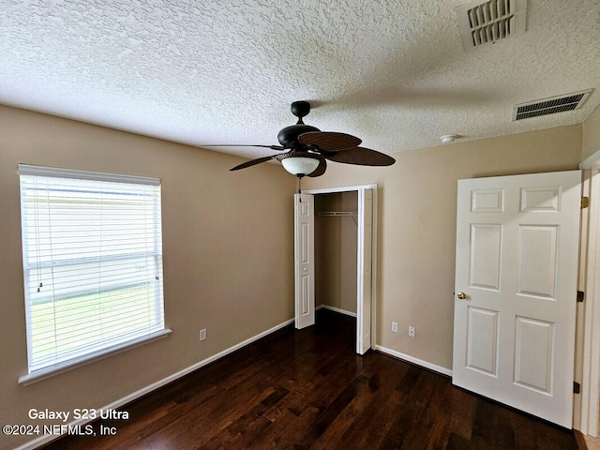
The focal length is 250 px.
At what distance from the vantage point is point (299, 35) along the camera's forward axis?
104 cm

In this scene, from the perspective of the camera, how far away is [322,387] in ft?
8.07

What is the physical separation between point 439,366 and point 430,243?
51.6 inches

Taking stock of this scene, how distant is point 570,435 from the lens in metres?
1.93

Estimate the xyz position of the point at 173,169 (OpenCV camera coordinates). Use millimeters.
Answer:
(-1257, -556, 2527)

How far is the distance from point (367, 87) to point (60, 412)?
312 centimetres

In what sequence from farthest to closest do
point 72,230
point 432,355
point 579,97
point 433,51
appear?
point 432,355
point 72,230
point 579,97
point 433,51

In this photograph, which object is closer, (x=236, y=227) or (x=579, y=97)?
(x=579, y=97)

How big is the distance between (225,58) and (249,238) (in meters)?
2.33

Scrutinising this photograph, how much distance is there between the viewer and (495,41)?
1.07 meters

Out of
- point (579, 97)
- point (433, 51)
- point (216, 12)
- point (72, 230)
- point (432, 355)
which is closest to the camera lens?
point (216, 12)

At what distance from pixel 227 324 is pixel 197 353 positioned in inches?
17.0

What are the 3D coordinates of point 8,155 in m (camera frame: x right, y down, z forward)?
(-1.94, -0.47, 1.69)

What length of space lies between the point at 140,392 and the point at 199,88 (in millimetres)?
2610

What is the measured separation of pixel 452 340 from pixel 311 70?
2815 mm

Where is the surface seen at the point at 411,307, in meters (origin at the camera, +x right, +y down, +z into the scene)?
(1.26, 0.93, 2.87)

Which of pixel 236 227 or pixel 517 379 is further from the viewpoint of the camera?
pixel 236 227

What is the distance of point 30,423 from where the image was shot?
1778 millimetres

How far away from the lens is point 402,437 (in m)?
1.92

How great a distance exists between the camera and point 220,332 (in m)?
2.99

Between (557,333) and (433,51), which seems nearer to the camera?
(433,51)

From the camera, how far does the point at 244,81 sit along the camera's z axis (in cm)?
140

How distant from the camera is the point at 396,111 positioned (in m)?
1.78
